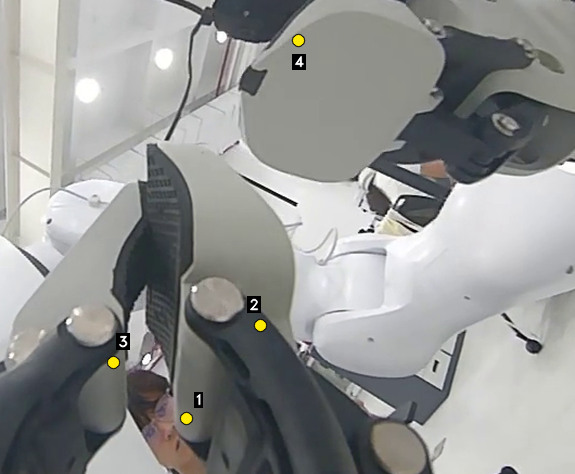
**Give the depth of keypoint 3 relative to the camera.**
7.9 cm

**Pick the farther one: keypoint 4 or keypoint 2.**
keypoint 4

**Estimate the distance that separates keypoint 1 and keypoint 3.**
2.0 cm

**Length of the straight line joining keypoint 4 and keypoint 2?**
8.8 cm

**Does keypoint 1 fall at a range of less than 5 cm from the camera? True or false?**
false

